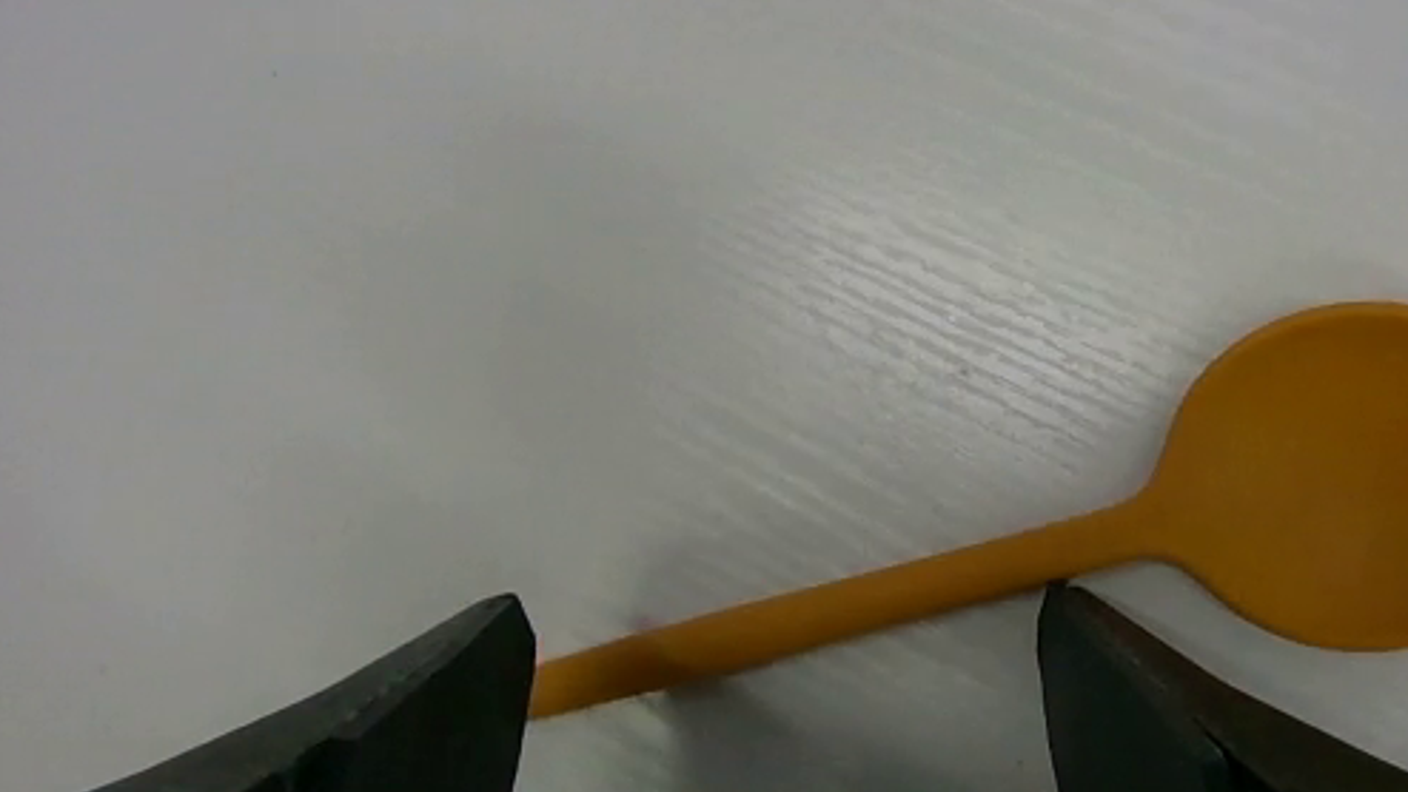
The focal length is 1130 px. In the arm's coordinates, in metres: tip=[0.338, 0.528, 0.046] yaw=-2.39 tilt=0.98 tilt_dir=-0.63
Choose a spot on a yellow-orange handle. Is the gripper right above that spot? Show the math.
Yellow-orange handle: at (756, 633)
Spot straight below the gripper: (802, 615)
Error right in the picture ≈ -0.008 m
Error up in the picture ≈ -0.002 m
Picture right, in the arm's axes = (cos(yaw), sin(yaw)) = (cos(-2.39), sin(-2.39)) = (-0.731, -0.683)
Picture up, in the arm's axes = (-sin(yaw), cos(yaw)) = (0.683, -0.731)
Move = error right × picture right + error up × picture up = -0.008 × (-0.731, -0.683) + (-0.002) × (0.683, -0.731) = (0.004, 0.007) m
Goal = tip + move = (0.338, 0.528) + (0.004, 0.007) = (0.342, 0.535) m
Length of the move = √(0.004² + 0.007²) = 0.008 m
Lined up (within 0.02 m)? 0.008 < 0.02, so yes
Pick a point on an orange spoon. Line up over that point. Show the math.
Orange spoon: at (1366, 477)
Spot straight below the gripper: (802, 615)
Error right in the picture ≈ 0.072 m
Error up in the picture ≈ 0.017 m
Picture right, in the arm's axes = (cos(yaw), sin(yaw)) = (cos(-2.39), sin(-2.39)) = (-0.731, -0.683)
Picture up, in the arm's axes = (-sin(yaw), cos(yaw)) = (0.683, -0.731)
Move = error right × picture right + error up × picture up = 0.072 × (-0.731, -0.683) + 0.017 × (0.683, -0.731) = (-0.041, -0.062) m
Goal = tip + move = (0.338, 0.528) + (-0.041, -0.062) = (0.297, 0.466) m
Length of the move = √((-0.041)² + (-0.062)²) = 0.074 m
Lined up already (within 0.02 m)? 0.074 ≥ 0.02, so no
